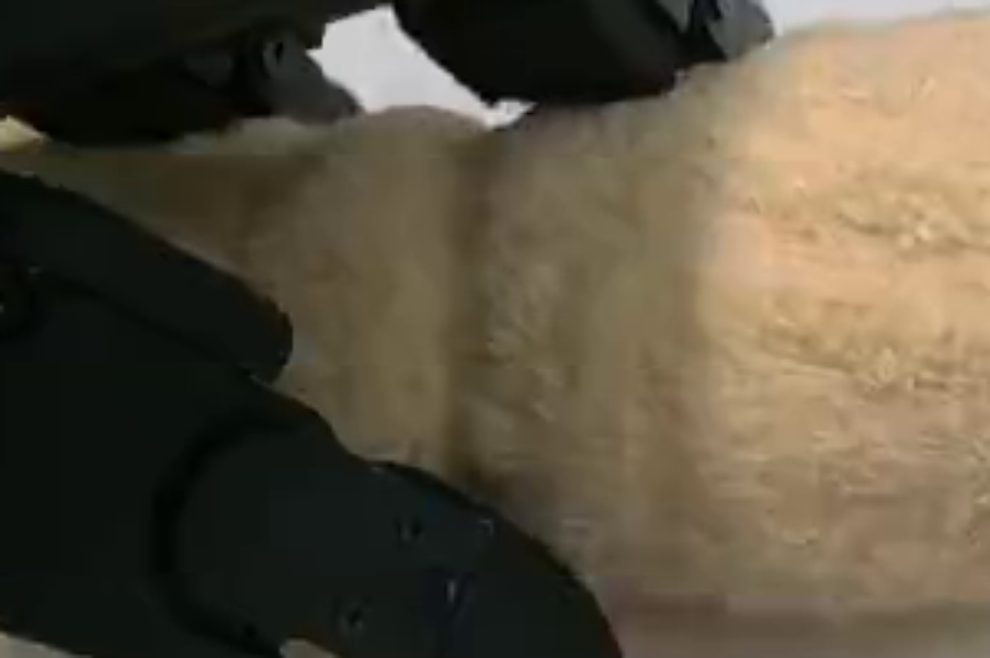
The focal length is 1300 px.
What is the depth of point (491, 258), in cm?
12.8
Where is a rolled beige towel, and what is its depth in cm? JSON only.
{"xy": [866, 314], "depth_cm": 11.9}
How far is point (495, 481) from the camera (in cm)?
13.0
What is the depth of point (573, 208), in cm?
12.7
